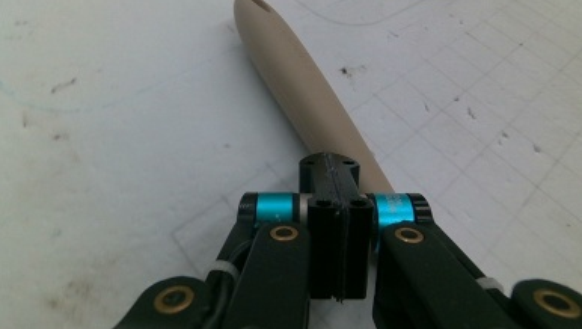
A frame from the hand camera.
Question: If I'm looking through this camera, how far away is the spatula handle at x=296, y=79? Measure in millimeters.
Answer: 104 millimeters

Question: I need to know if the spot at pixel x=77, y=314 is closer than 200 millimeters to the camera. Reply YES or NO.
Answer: YES

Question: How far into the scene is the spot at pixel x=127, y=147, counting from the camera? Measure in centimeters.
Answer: 11.6 centimeters

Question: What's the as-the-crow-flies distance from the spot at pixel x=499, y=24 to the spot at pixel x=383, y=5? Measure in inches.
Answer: 2.7 inches

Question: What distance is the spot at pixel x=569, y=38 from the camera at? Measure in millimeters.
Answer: 186 millimeters

